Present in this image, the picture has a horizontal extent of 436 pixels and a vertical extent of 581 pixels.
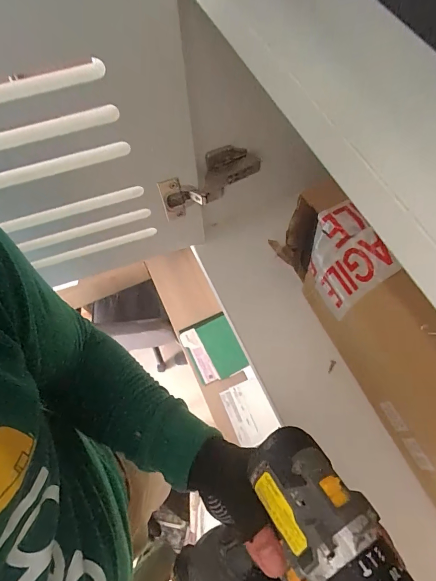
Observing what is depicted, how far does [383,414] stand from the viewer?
0.356 metres

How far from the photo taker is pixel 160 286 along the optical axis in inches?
63.92

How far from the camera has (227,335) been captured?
4.451 feet

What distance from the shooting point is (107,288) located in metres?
1.702

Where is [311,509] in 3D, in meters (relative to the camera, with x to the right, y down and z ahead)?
(0.057, 0.133, 0.215)

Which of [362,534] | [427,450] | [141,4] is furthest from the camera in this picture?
[427,450]

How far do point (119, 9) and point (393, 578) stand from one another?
45.5cm

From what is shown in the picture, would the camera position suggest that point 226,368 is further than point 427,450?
Yes

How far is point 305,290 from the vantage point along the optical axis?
0.426m

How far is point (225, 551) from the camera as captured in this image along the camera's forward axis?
0.988 feet

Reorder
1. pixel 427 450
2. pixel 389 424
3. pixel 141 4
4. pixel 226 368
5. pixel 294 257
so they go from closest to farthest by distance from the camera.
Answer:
pixel 141 4 < pixel 427 450 < pixel 389 424 < pixel 294 257 < pixel 226 368

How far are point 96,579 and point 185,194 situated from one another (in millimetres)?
367

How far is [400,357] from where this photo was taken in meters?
0.307

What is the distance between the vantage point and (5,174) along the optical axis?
0.302 meters

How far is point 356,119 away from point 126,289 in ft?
5.264

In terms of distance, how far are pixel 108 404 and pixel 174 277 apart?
1223 millimetres

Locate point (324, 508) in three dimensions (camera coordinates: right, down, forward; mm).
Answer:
(64, 131, 213)

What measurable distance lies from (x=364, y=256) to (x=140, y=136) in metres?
0.267

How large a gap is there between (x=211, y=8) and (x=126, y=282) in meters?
1.528

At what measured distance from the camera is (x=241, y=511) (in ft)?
1.033

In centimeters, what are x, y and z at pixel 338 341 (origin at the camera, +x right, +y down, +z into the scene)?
(12.9, 5.5, 38.2)

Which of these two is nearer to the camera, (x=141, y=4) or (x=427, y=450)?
(x=141, y=4)

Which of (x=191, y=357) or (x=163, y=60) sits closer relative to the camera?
(x=163, y=60)
